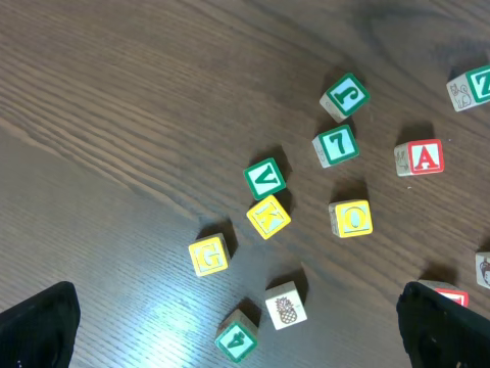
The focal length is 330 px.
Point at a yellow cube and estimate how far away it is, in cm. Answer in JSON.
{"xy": [270, 219], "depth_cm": 29.9}
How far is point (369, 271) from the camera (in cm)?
32.2
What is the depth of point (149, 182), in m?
0.34
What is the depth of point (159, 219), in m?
0.34
